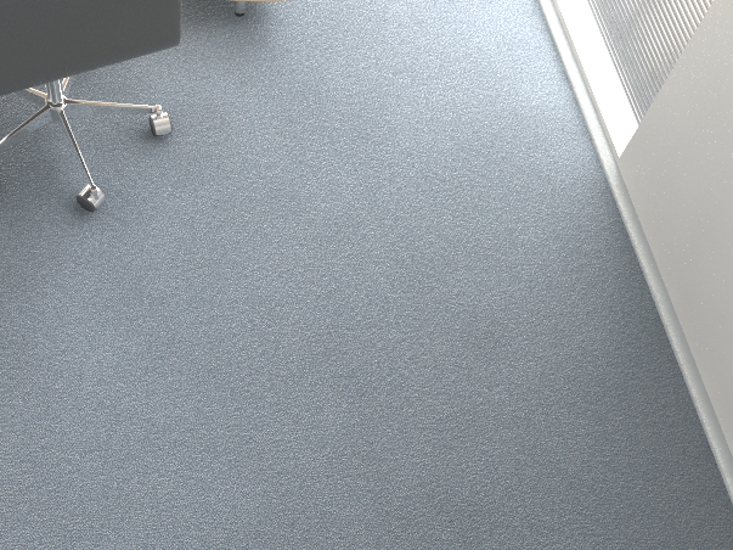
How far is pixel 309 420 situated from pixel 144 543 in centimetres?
48

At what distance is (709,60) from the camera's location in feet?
8.43

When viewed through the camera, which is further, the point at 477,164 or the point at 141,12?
the point at 477,164

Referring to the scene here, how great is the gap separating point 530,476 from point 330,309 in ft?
2.13

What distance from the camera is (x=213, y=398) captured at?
2570 millimetres

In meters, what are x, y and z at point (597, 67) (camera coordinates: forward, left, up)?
(3.21, -0.68, 0.61)

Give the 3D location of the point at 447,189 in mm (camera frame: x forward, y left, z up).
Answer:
(2975, -223, 234)

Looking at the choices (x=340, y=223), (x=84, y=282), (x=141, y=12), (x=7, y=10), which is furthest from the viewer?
(x=340, y=223)

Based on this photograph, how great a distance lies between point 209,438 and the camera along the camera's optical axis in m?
2.52

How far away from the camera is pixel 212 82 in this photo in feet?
9.96

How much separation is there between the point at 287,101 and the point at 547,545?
140 centimetres

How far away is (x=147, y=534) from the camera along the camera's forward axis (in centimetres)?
239

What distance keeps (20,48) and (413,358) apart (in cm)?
117

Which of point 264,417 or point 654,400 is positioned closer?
point 264,417

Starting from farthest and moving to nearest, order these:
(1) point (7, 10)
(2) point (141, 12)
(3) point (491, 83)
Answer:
(3) point (491, 83), (2) point (141, 12), (1) point (7, 10)

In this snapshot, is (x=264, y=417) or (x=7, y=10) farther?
(x=264, y=417)

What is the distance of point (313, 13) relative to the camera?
3215 millimetres

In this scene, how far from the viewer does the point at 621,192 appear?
119 inches

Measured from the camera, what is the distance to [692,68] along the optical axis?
2.64 meters

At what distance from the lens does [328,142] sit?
299 centimetres

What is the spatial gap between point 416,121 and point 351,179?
284 mm

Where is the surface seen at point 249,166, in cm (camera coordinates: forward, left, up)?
(292, 31, 29)

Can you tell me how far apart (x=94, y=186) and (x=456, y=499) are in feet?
3.89
